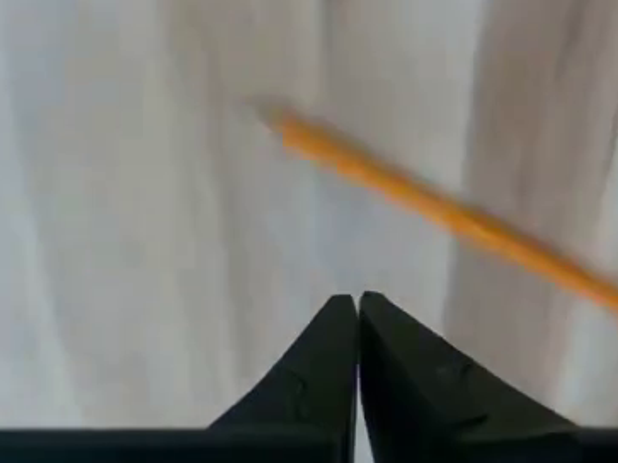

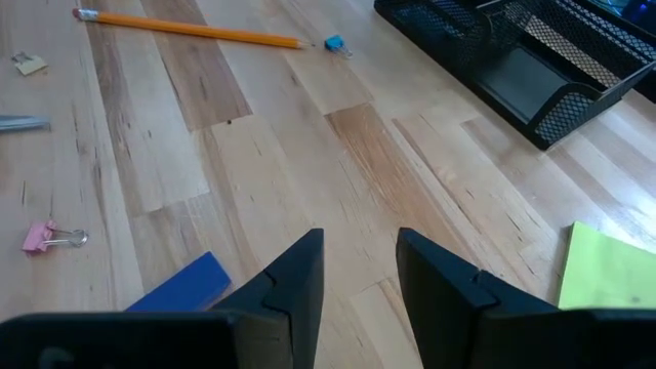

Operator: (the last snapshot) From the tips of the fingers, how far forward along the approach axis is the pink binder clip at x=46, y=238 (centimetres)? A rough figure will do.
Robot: 5 centimetres
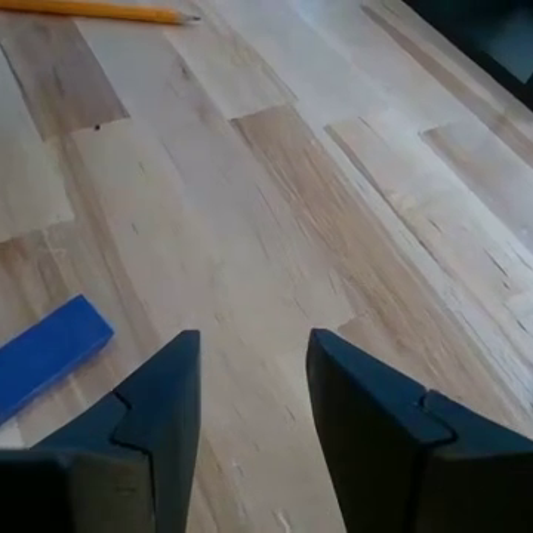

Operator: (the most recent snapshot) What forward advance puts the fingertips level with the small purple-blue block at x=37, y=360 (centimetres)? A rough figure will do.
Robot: 4 centimetres
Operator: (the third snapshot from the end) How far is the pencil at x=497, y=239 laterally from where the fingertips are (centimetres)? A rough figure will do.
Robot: 5 centimetres right
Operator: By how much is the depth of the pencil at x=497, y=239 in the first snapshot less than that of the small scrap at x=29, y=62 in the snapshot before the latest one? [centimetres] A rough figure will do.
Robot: 6 centimetres
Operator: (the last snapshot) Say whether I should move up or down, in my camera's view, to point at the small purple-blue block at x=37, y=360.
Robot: Down
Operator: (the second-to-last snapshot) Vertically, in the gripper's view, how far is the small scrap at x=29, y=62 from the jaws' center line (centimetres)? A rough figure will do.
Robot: 5 centimetres up
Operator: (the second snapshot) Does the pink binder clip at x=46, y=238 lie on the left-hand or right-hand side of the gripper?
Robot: Left
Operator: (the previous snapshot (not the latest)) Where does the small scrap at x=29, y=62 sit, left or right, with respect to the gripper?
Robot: Left
